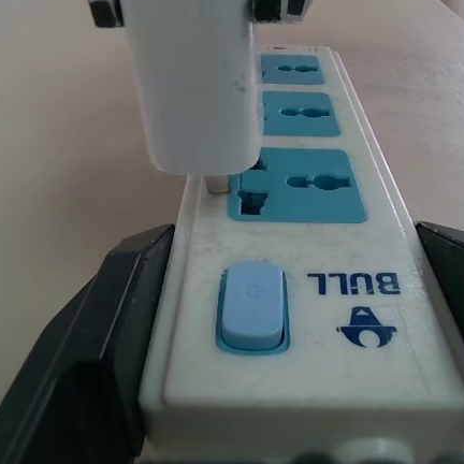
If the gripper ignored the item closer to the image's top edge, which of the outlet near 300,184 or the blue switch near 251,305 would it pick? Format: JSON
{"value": "the blue switch"}
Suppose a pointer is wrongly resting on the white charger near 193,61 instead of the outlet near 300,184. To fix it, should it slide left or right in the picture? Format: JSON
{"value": "right"}
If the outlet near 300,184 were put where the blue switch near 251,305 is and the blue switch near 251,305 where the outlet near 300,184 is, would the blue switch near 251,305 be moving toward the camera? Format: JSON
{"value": "no"}
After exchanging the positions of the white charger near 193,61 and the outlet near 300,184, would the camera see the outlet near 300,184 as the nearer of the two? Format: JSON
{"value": "yes"}
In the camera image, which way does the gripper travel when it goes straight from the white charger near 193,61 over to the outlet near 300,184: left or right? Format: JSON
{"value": "right"}
